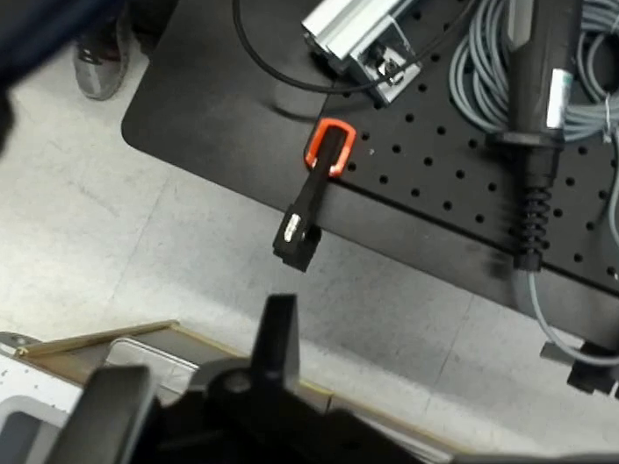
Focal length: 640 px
depth reading for the sink at [8, 452] - 66.8 cm
depth reading for the surface at [115, 284] - 125.6 cm
lens-to-surface at [66, 406] distance - 64.6 cm
additional distance the surface at [90, 230] beyond the surface at [539, 121] - 84.3 cm
the surface at [574, 66] or the surface at [76, 329] farther away - The surface at [76, 329]
